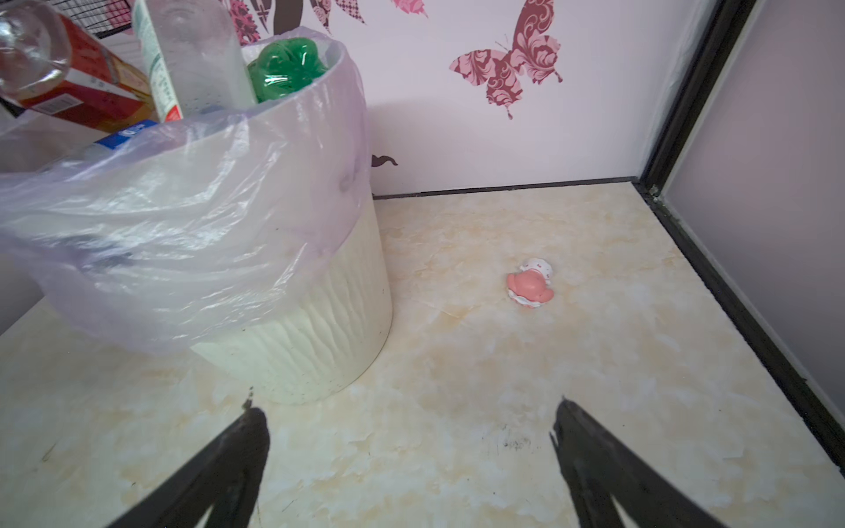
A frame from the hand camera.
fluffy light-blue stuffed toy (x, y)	Can't see any fluffy light-blue stuffed toy.
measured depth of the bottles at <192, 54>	0.213 m.
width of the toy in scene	0.057 m.
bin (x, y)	<320, 342>
